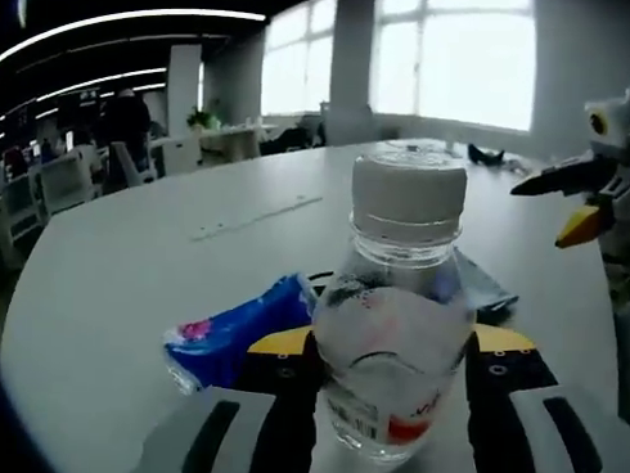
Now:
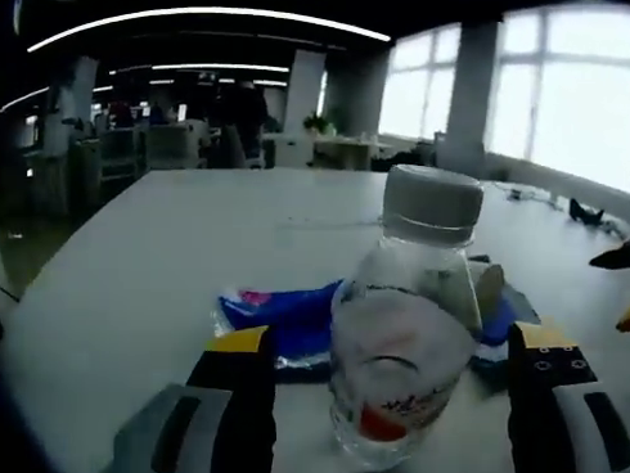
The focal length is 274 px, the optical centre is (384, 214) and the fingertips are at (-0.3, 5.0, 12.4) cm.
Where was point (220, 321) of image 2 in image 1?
[176, 371]
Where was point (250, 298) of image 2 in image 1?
[191, 332]
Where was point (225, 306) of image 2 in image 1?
[174, 352]
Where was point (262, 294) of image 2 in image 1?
[203, 323]
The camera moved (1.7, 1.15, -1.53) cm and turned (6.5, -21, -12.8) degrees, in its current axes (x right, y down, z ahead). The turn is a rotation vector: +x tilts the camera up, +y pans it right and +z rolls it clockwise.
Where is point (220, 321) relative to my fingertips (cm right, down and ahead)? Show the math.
Match in image 1: (176, 371)
Lens distortion: too large to triangulate
Depth by eye ≈ 18.6 cm
Right of the camera ≈ -13.7 cm
Down from the camera ≈ 9.0 cm
Offset = (right, down, depth) - fingertips = (-13.7, 9.0, 18.6) - (-0.3, 5.0, 12.4) = (-13.4, 4.0, 6.2) cm
Between the fingers? no
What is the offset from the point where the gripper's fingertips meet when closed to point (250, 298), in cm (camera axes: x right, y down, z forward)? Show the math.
Match in image 1: (191, 332)
Lens distortion: too large to triangulate
Depth by eye ≈ 24.2 cm
Right of the camera ≈ -13.5 cm
Down from the camera ≈ 8.5 cm
Offset = (right, down, depth) - fingertips = (-13.5, 8.5, 24.2) - (-0.3, 5.0, 12.4) = (-13.2, 3.5, 11.8) cm
Between the fingers? no
